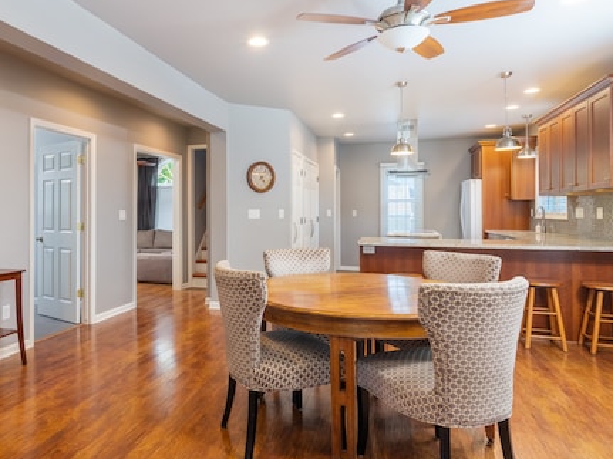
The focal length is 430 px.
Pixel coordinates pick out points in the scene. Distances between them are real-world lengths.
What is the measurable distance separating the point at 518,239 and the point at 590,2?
2682 mm

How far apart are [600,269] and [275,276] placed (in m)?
2.89

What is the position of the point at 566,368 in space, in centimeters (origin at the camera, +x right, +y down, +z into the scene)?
(192, 104, 339)

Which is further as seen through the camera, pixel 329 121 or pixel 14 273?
pixel 329 121

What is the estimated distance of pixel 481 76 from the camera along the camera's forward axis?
4393 mm

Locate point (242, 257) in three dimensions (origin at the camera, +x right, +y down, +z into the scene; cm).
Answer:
(-80, 35, 531)

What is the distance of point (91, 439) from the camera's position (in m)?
2.15

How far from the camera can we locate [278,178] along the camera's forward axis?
5.39 meters

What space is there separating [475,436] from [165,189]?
7.33 meters

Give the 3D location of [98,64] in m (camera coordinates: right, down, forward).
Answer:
(-1.44, -1.14, 2.91)

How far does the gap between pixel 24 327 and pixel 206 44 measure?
287cm

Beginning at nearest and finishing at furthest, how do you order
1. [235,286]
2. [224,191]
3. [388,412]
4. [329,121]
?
[235,286] < [388,412] < [224,191] < [329,121]

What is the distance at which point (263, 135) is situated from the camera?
17.6 ft

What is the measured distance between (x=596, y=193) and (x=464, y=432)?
3.57 metres

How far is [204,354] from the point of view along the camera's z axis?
139 inches

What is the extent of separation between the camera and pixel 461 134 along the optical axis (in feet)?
24.9

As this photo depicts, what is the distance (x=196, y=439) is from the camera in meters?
2.19

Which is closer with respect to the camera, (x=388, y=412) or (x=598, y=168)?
(x=388, y=412)

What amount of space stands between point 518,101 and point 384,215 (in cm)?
338

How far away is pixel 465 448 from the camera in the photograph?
2.21 metres

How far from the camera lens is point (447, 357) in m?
1.66

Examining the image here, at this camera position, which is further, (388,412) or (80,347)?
(80,347)

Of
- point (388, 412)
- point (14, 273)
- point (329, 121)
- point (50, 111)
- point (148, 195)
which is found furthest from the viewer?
point (148, 195)
